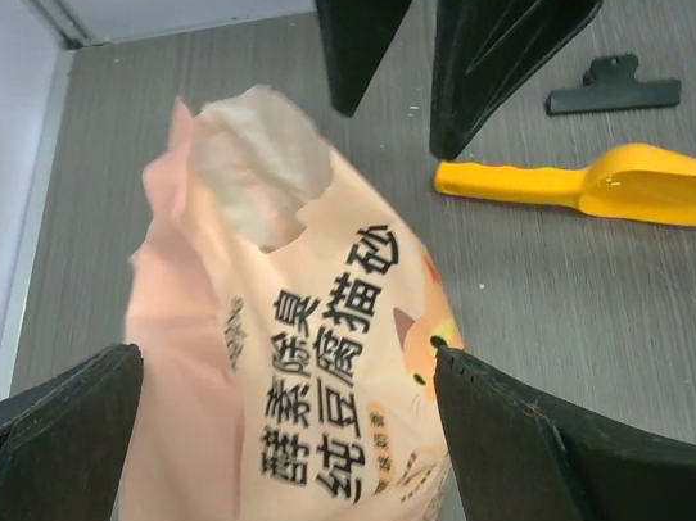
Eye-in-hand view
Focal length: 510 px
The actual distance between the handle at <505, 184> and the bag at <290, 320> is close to 10 in.
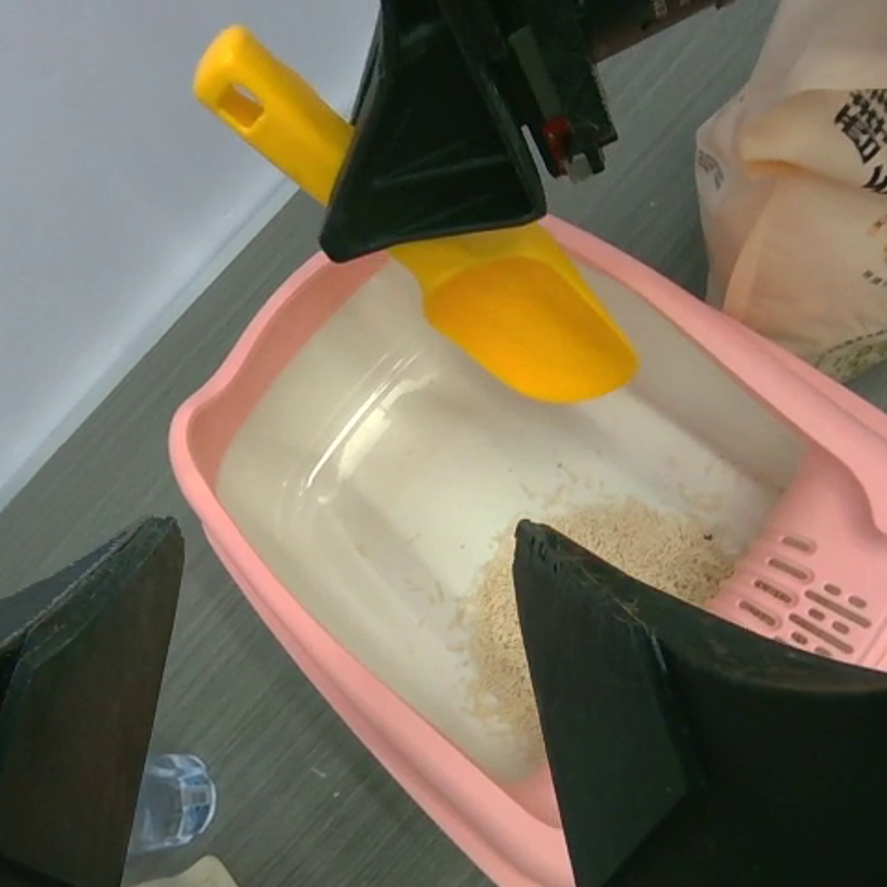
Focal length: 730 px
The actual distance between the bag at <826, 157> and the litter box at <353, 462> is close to 13 in.
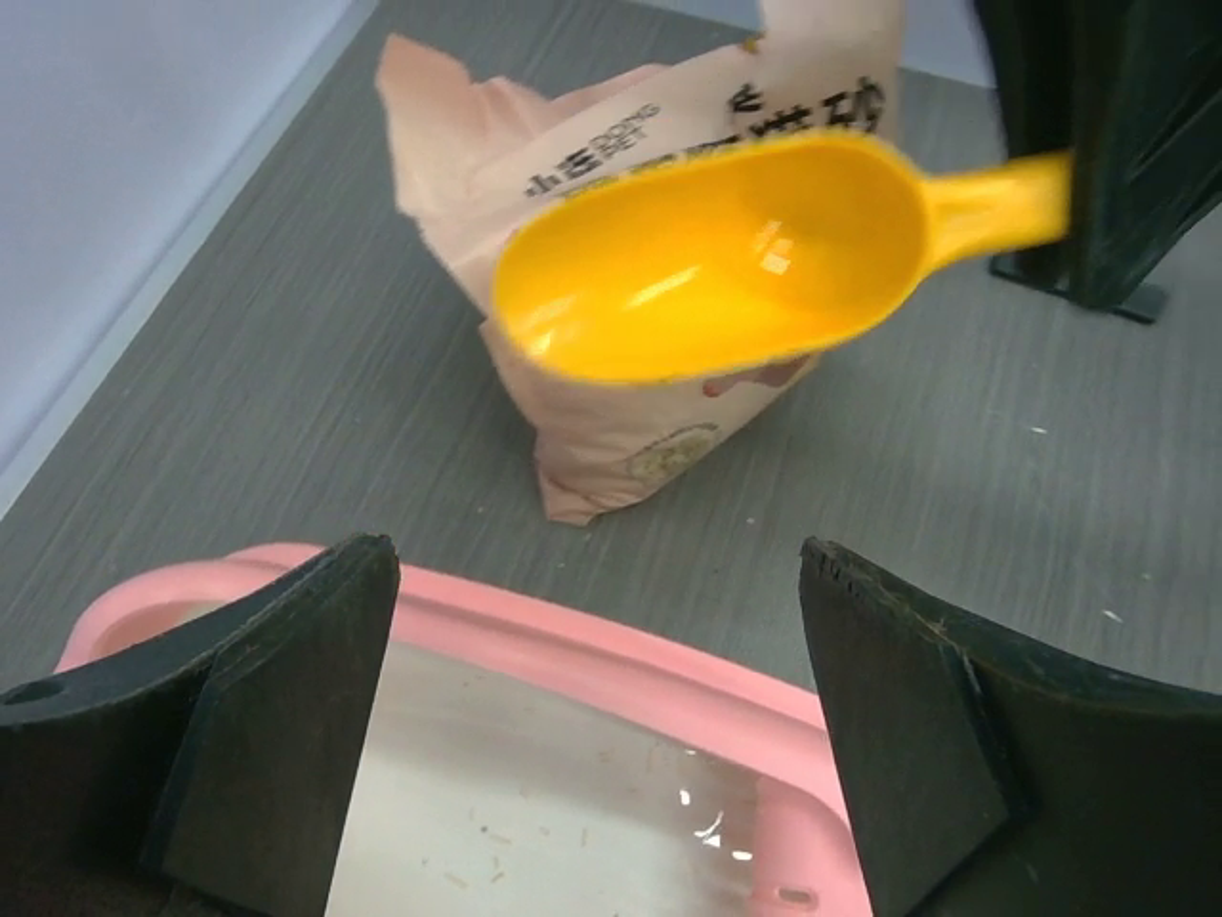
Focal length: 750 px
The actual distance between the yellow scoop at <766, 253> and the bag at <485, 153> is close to 7 in.
